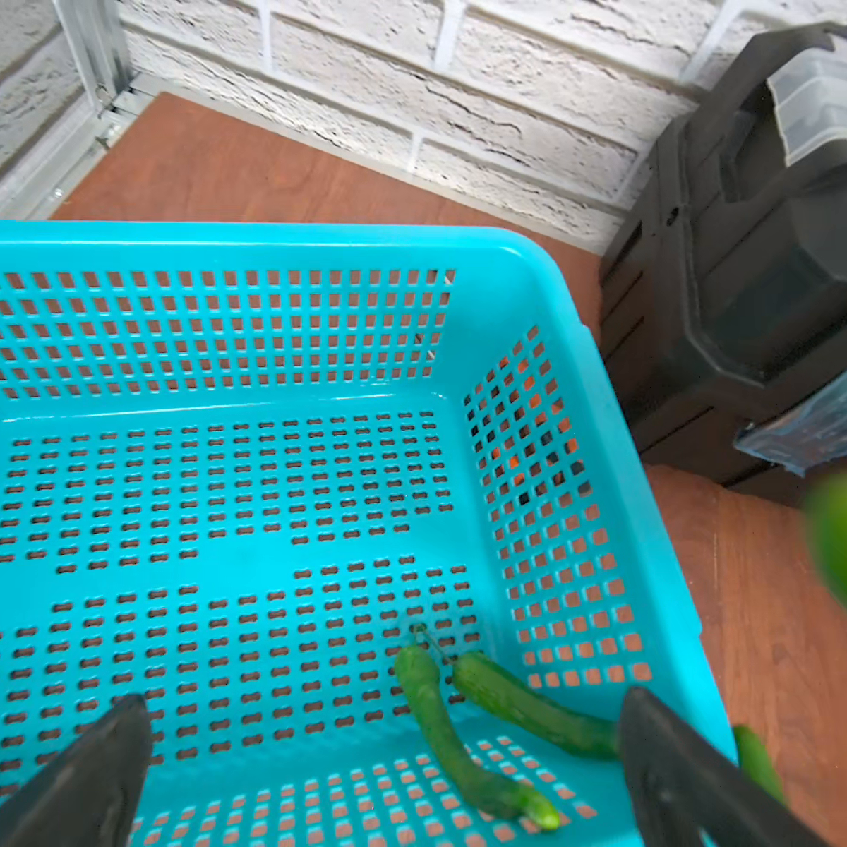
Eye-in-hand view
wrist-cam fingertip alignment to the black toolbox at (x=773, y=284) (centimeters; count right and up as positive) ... [16.9, 4.9]
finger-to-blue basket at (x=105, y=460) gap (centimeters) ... 24.6
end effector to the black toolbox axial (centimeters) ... 15.2
